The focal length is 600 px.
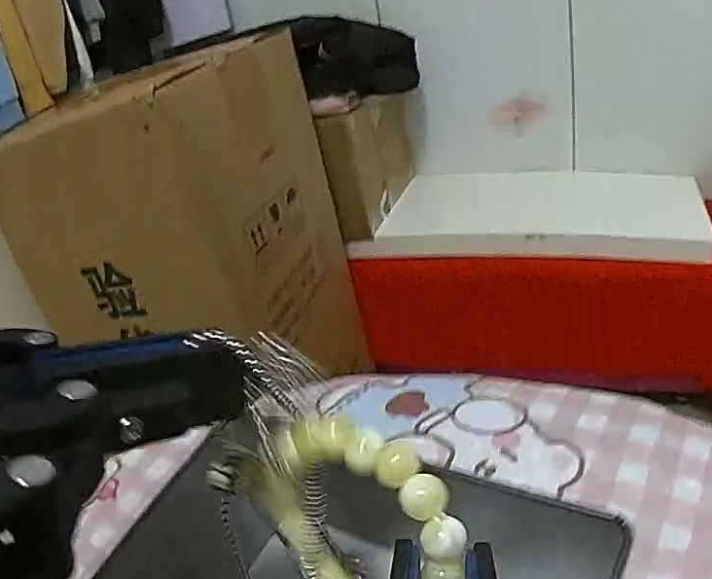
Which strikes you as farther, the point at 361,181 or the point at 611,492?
the point at 361,181

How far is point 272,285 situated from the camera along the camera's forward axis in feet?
2.81

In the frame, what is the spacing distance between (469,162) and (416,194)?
0.495ft

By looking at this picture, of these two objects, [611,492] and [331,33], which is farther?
[331,33]

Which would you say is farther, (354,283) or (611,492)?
(354,283)

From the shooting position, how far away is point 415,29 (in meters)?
1.19

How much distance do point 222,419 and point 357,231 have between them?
102.0cm

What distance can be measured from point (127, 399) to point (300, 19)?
3.538ft

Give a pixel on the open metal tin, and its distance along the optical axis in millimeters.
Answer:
(621, 546), 132 millimeters

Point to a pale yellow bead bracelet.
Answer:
(394, 463)

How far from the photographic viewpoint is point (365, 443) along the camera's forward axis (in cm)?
12.7

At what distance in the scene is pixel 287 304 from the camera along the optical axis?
35.01 inches

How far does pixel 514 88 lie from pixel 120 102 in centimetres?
83.0

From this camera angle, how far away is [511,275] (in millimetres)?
1033

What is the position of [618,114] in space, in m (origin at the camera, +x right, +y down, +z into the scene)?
(0.526, -0.388, 1.143)

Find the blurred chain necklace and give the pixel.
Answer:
[270, 400]

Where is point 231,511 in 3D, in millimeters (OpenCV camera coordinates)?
(-49, 81, 212)

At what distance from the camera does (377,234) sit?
1149 millimetres

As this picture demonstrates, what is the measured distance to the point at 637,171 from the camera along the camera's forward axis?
3.911 ft

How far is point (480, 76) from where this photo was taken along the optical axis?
1.21 m
